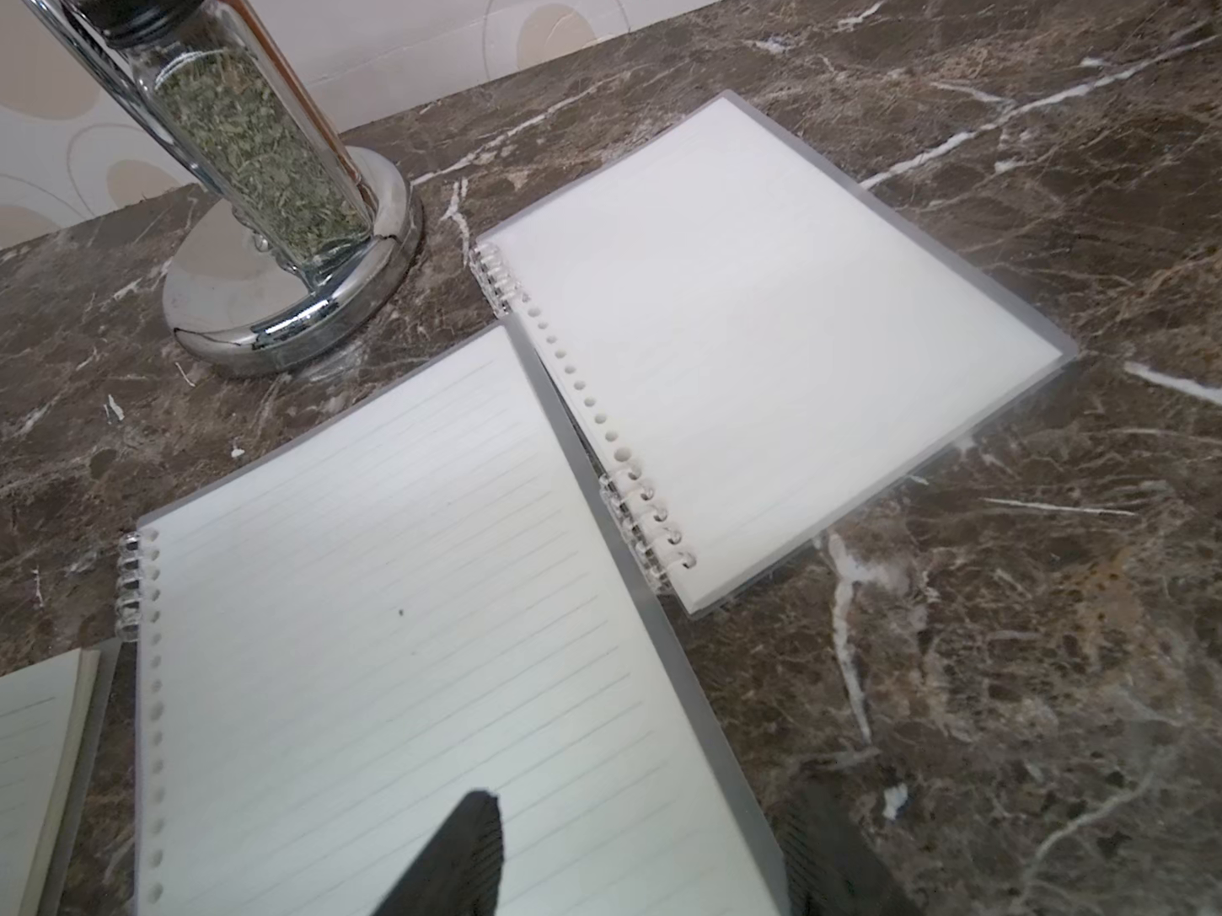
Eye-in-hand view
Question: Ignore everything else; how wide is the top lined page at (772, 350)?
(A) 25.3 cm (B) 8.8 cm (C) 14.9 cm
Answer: (C) 14.9 cm

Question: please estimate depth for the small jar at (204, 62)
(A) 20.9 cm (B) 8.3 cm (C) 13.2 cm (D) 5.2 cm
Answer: (A) 20.9 cm

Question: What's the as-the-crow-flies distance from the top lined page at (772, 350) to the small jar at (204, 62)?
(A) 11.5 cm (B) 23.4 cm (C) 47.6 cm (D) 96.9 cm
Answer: (B) 23.4 cm

